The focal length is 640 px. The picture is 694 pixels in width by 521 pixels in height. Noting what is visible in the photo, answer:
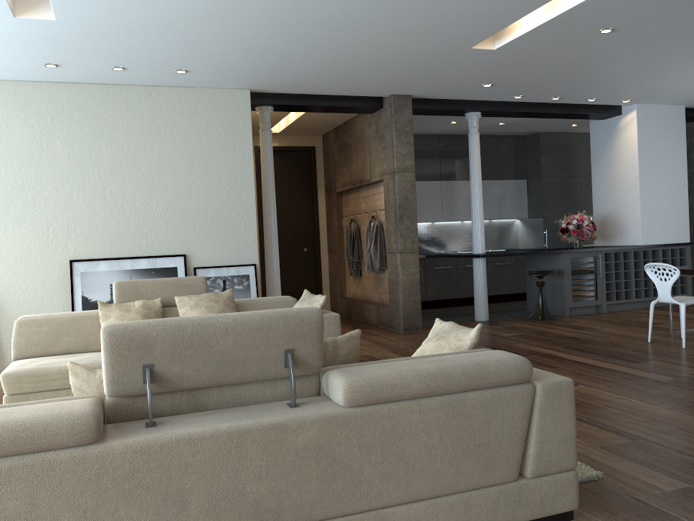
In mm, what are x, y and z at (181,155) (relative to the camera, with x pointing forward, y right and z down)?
(7064, -1834, -1166)

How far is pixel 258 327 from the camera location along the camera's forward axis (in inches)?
90.9

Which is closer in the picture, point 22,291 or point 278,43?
point 278,43

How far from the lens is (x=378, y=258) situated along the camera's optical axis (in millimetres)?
8551

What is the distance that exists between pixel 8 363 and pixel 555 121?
28.0 ft

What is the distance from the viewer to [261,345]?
2326 millimetres

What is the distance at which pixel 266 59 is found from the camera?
20.3ft

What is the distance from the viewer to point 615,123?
9.59 metres

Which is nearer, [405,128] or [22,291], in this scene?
[22,291]

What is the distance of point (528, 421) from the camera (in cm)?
252

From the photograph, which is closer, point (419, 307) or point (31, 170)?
point (31, 170)

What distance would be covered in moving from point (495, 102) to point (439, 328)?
617 centimetres

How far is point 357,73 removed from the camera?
22.5ft

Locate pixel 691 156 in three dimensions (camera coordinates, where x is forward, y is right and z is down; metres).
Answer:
(10.48, 5.71, -1.73)

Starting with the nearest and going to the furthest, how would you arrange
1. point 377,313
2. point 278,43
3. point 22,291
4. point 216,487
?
point 216,487 → point 278,43 → point 22,291 → point 377,313

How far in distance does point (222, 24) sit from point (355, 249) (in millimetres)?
4876

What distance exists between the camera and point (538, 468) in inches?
99.4

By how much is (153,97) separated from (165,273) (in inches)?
75.5

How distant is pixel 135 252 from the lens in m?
6.91

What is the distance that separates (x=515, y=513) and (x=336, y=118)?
7498 millimetres

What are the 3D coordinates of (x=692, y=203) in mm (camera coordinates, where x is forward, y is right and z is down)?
(10510, 5747, -947)

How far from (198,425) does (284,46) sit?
174 inches

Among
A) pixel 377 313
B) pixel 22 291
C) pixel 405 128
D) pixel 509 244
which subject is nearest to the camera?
pixel 22 291
